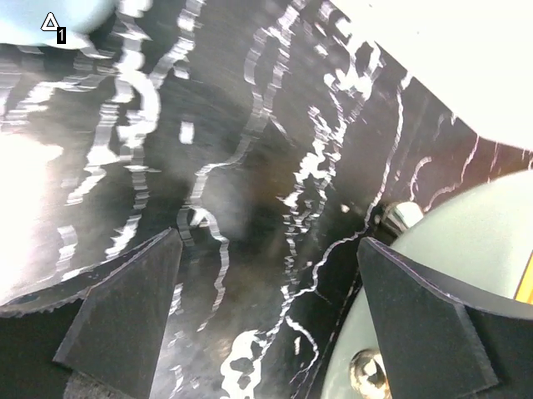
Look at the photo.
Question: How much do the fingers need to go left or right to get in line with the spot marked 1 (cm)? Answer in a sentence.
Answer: Measured sideways from the fingers, the position of the spot marked 1 is 7.2 centimetres left.

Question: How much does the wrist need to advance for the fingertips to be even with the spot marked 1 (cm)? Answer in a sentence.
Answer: Projected onto the approach axis, the distance from the fingertips to the spot marked 1 comes to 3.6 centimetres.

